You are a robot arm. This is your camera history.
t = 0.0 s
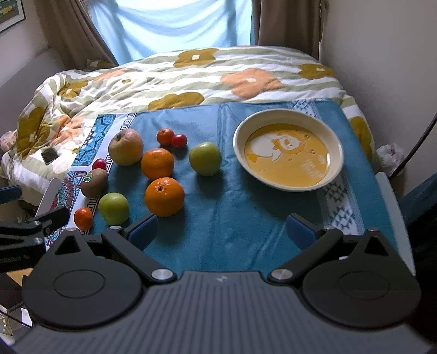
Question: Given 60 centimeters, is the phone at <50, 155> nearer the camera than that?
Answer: no

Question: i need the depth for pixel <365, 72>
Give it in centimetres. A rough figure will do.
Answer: 79

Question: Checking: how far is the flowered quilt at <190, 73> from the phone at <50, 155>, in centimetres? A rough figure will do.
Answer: 84

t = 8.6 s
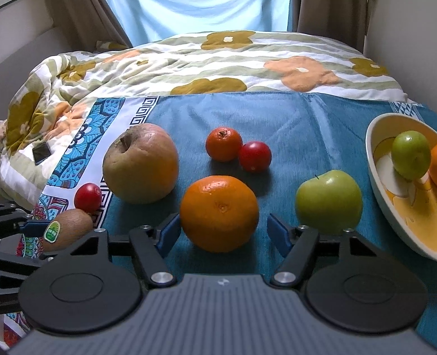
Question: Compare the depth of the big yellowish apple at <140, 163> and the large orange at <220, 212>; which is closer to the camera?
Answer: large orange

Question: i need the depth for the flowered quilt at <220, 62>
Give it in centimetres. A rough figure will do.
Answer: 75

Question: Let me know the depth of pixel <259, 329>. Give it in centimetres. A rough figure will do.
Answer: 4

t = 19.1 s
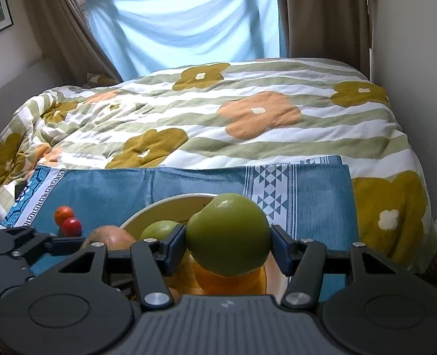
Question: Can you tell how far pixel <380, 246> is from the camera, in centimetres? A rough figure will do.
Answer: 38

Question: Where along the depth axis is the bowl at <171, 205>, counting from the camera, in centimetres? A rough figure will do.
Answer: 28

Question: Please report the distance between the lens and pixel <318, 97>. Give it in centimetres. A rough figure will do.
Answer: 78

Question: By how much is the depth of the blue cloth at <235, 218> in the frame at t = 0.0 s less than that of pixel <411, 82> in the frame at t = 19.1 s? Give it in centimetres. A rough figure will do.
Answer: 36

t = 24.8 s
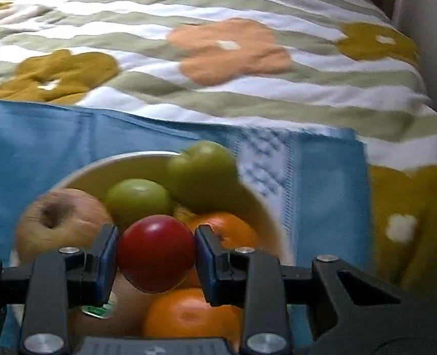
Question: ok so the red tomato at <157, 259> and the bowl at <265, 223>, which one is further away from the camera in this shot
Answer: bowl

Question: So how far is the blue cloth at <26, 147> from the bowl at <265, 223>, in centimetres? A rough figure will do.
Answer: 25

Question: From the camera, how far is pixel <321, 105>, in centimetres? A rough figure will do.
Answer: 71

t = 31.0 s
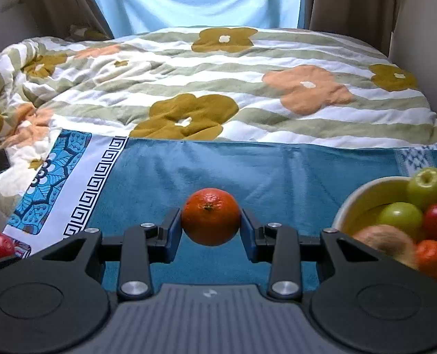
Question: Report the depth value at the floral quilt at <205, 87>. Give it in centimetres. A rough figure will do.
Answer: 76

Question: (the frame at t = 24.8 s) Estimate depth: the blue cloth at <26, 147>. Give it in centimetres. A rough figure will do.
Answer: 35

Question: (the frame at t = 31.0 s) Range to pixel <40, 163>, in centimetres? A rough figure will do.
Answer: 62

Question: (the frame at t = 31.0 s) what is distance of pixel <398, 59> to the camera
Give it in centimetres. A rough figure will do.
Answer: 99

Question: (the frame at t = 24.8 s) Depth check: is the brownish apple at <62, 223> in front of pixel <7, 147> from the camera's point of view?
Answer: yes

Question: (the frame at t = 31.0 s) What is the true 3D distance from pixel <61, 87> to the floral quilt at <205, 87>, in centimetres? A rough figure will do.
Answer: 60

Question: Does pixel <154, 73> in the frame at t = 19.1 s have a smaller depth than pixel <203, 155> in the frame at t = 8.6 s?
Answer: no

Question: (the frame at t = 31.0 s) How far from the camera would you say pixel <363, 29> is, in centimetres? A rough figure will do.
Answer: 105

